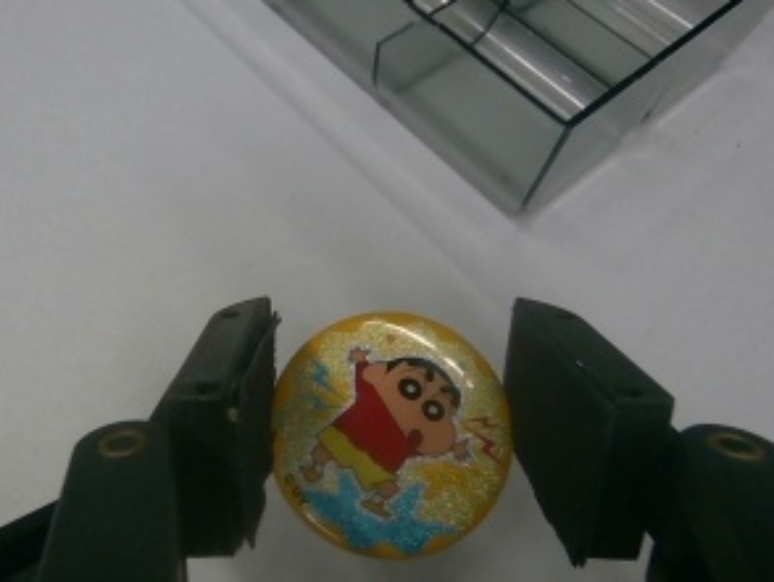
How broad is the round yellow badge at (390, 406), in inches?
1.4 in
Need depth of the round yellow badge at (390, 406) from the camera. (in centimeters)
8.6 cm
